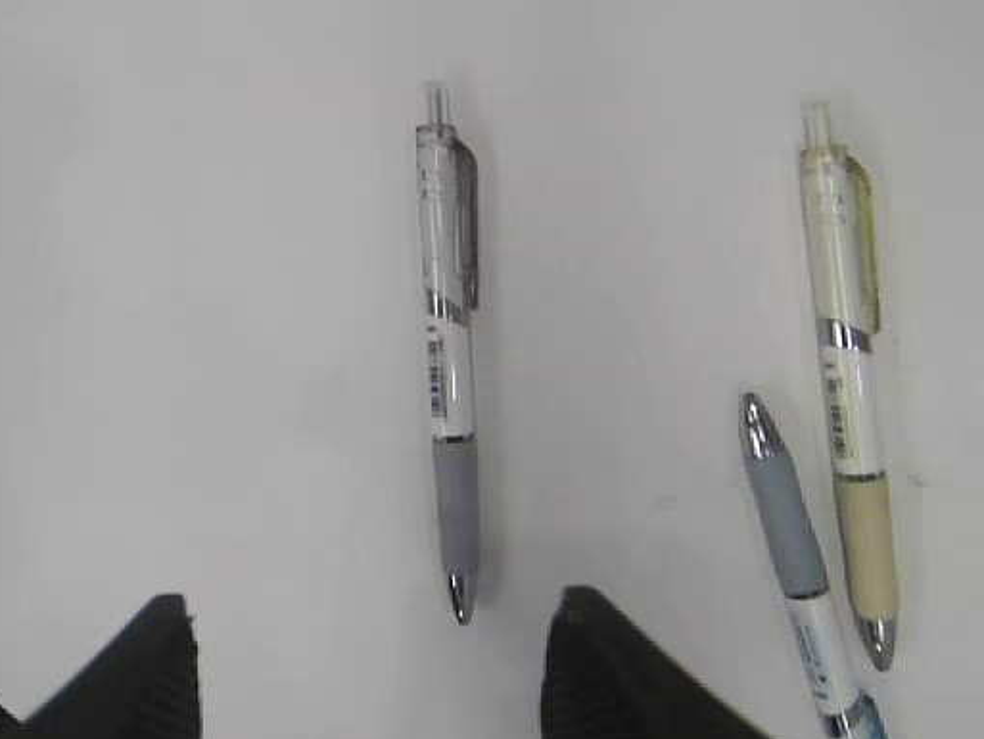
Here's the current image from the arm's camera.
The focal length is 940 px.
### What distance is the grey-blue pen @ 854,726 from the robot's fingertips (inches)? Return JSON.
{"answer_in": 7.8}

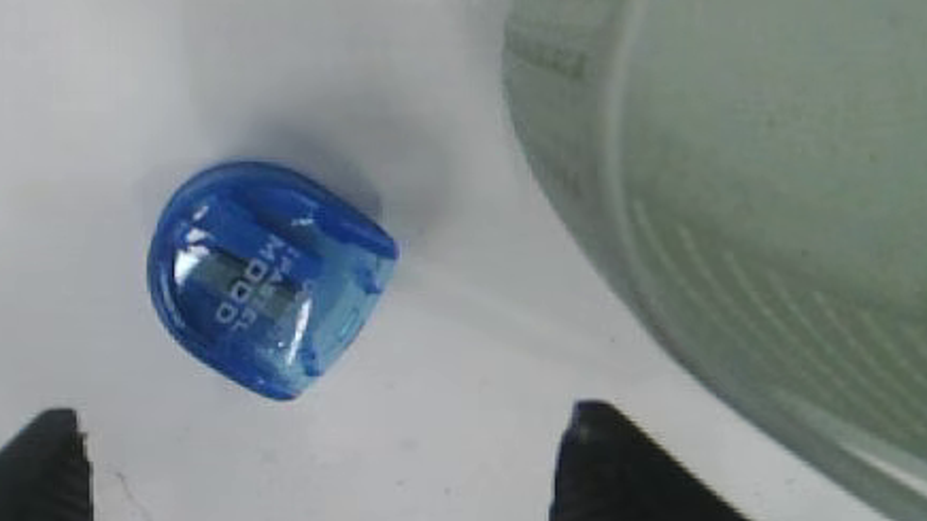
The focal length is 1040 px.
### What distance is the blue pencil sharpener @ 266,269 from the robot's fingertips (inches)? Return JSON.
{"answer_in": 2.4}

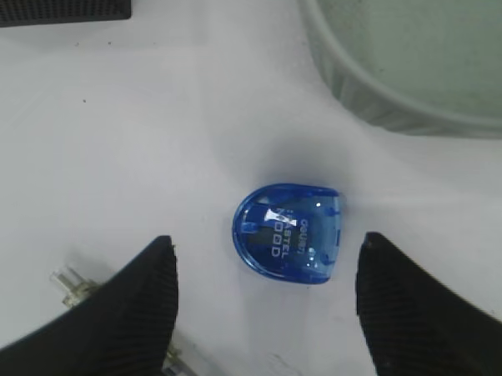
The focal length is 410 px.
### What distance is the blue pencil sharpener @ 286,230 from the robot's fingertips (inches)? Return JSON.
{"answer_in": 1.2}

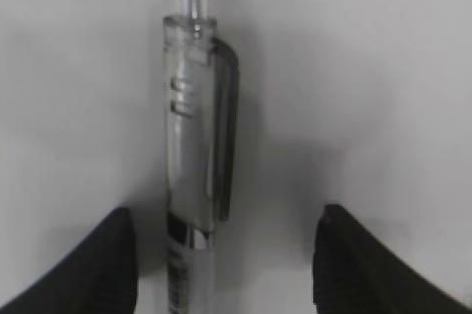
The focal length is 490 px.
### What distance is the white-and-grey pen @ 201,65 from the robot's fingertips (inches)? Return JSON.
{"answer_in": 1.7}

